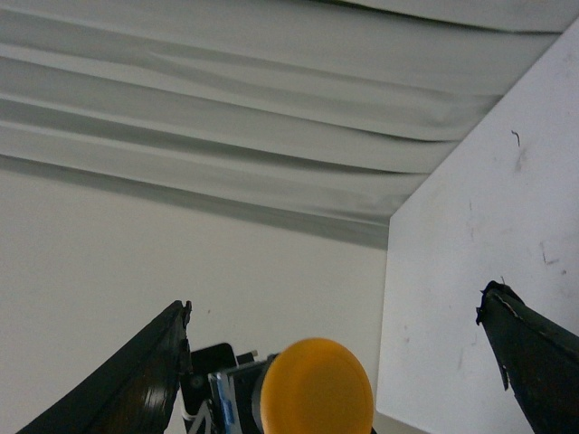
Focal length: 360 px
Wrist camera up/down from the gripper axis toward the yellow button - down
